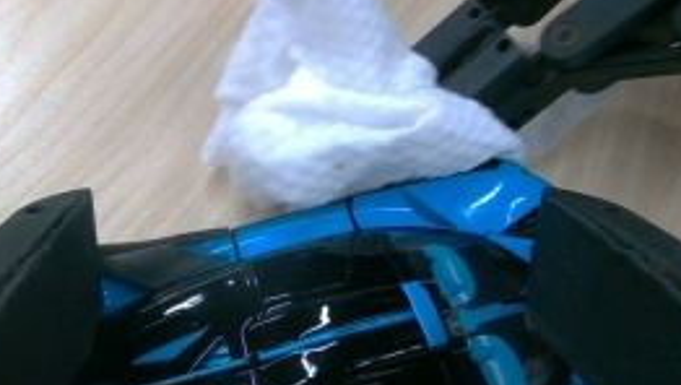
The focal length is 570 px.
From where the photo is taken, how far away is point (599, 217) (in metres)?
0.083

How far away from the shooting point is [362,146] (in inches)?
4.53

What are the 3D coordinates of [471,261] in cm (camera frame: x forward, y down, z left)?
(10.2, 1.2, -2.2)

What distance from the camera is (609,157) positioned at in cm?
17.0

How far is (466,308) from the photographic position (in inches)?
3.70

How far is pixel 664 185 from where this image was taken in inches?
6.55

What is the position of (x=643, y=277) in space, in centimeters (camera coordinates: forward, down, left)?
(7.3, 1.0, -3.6)

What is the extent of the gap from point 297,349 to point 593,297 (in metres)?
0.041

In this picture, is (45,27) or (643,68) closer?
(643,68)

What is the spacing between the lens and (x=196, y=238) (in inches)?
4.06

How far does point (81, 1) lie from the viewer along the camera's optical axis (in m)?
0.174

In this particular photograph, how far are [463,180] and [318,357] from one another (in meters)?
0.051

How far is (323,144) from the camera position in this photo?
11.5 cm

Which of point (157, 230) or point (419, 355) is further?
point (157, 230)

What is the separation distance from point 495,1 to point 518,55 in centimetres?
2.0

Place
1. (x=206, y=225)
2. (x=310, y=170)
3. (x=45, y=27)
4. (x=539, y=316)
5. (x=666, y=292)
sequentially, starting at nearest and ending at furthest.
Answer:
(x=666, y=292) < (x=539, y=316) < (x=310, y=170) < (x=206, y=225) < (x=45, y=27)

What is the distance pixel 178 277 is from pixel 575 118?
0.437 ft

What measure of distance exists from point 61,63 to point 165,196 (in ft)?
0.192

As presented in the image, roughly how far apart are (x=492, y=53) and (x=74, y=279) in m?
0.096

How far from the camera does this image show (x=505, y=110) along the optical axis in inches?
5.12

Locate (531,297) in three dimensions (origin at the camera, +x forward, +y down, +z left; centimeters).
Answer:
(9.6, 1.7, -3.0)

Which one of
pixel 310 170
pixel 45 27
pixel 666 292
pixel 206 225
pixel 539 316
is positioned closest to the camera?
pixel 666 292

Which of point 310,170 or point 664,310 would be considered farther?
point 310,170
